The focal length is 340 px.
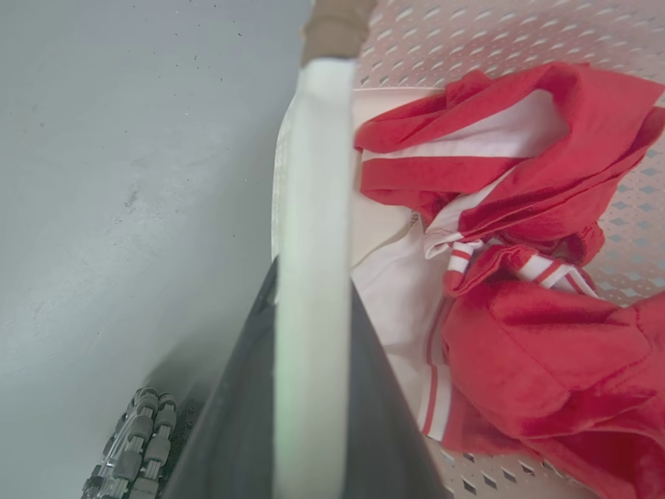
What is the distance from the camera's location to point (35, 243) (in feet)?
1.22

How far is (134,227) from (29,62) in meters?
0.21

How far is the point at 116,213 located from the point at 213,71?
20.5 cm

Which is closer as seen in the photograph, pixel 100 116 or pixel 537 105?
pixel 537 105

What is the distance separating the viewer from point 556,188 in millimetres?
191

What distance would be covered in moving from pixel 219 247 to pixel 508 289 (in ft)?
1.10

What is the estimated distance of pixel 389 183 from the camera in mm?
216

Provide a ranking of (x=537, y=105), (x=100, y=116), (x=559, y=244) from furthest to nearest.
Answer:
1. (x=100, y=116)
2. (x=559, y=244)
3. (x=537, y=105)

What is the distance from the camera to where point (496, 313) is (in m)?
0.20

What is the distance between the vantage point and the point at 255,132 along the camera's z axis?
41.5 centimetres

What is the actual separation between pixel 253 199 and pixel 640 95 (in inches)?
14.45

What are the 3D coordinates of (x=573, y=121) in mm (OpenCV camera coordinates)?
(117, -62, 165)

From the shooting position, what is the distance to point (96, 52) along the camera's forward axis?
1.164 feet

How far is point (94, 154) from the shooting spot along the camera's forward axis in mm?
374

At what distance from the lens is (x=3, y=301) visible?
0.37 meters

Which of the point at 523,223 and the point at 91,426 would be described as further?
the point at 91,426

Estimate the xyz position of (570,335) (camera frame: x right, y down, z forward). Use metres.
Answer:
(0.123, 0.044, 0.181)

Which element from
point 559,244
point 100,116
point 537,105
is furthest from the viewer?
point 100,116

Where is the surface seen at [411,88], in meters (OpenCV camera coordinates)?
(0.053, -0.110, 0.230)

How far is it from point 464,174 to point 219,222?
316mm

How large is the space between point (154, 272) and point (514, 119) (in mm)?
404

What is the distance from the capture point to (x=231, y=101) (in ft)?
1.31
